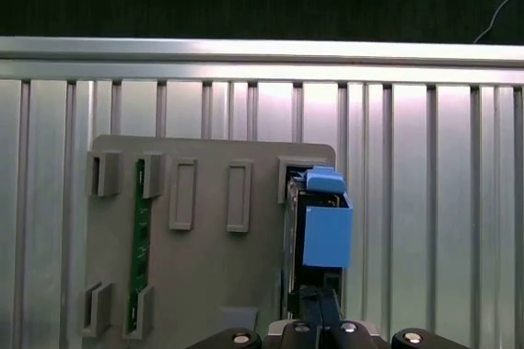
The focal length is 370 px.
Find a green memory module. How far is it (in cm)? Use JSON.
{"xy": [139, 234], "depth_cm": 28.9}
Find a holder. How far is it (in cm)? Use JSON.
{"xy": [213, 271], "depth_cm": 30.7}
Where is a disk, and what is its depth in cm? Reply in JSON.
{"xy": [317, 234], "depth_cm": 15.9}
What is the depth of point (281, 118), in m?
0.319
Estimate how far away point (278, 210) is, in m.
0.309
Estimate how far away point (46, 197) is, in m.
0.310
